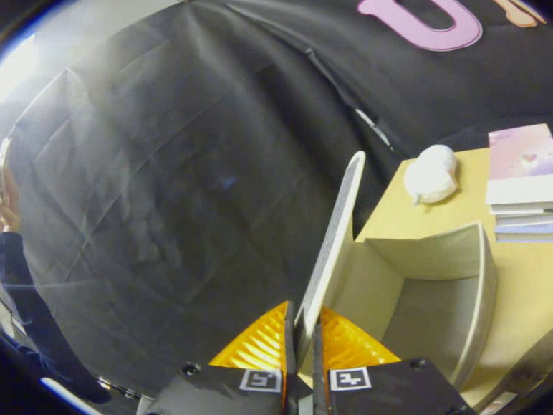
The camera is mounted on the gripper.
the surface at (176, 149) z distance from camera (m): 0.633
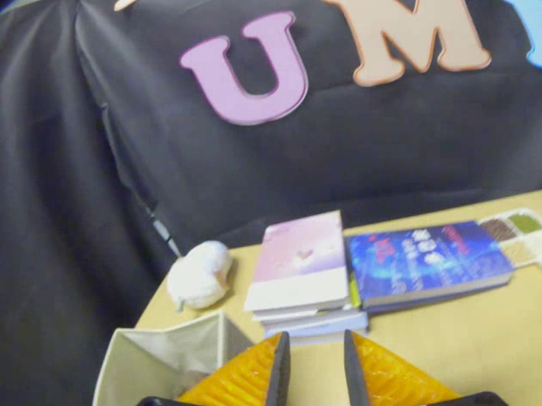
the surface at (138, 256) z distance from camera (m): 0.857
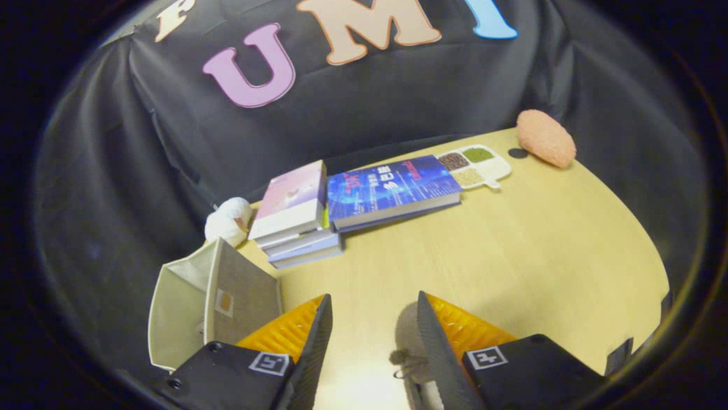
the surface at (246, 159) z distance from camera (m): 0.796
